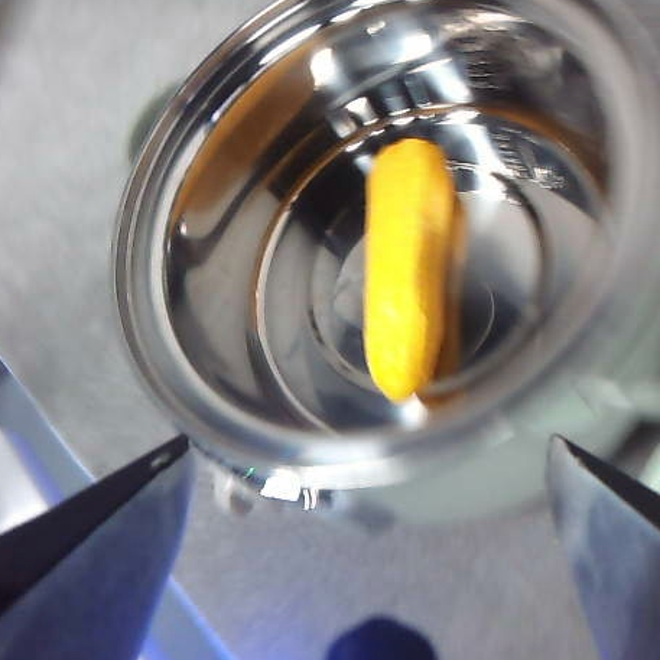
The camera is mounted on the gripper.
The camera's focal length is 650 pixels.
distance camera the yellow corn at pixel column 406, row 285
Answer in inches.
around 11.5 inches
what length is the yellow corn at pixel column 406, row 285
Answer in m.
around 0.131 metres
